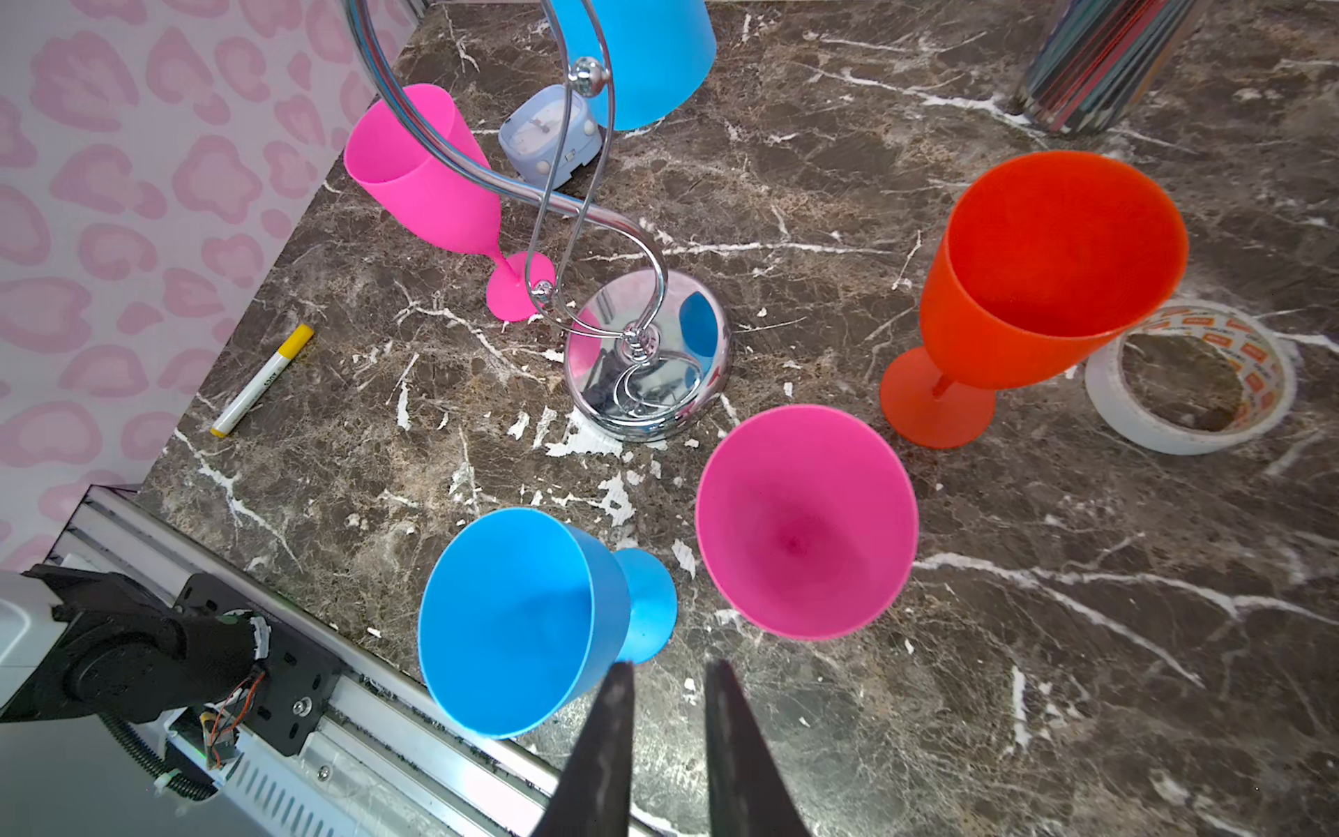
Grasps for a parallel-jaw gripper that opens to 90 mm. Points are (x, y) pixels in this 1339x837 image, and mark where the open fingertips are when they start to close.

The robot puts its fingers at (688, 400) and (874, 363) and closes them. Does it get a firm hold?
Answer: No

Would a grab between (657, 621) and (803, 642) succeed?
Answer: No

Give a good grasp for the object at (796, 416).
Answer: [[702, 580], [918, 563]]

